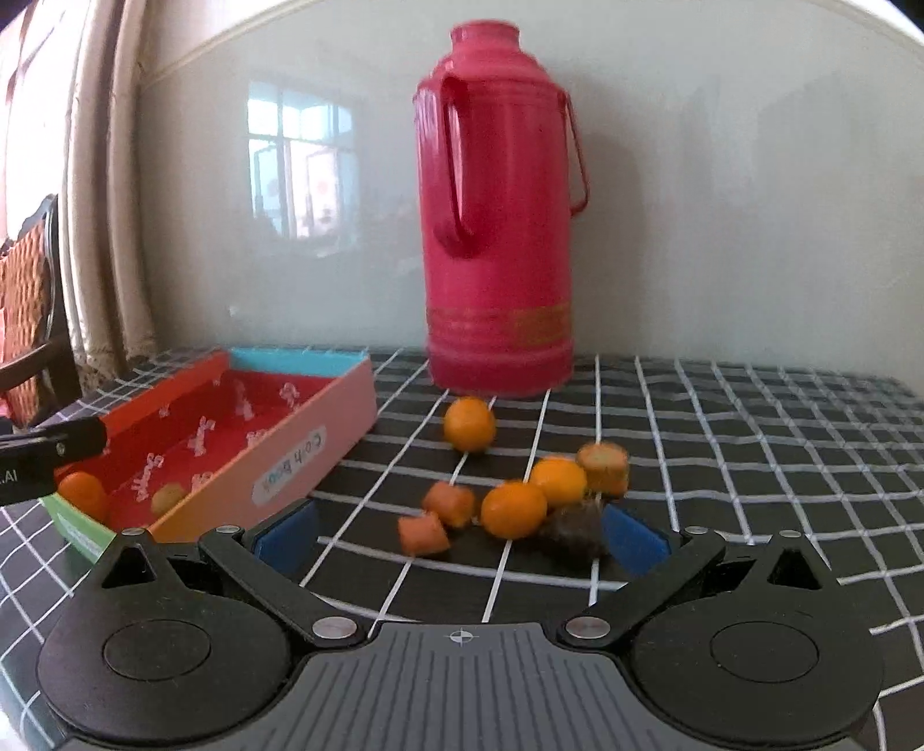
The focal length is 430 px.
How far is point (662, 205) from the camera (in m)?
0.409
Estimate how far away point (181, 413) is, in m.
0.324
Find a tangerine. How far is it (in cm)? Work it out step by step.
Pixel: (469, 426)
Edge pixels: (468, 396), (470, 452)
Apparent span = sqrt((470 - 468)^2 + (452 - 396)^2) = 56 px
Physical span: about 3.8 cm
Depth = focal length * physical span / apparent span = 430 * 3.8 / 56 = 29.2 cm
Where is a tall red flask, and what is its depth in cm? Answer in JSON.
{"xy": [492, 118], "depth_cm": 29.3}
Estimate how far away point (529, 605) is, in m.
0.177
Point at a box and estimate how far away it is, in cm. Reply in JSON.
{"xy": [258, 420], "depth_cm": 35.8}
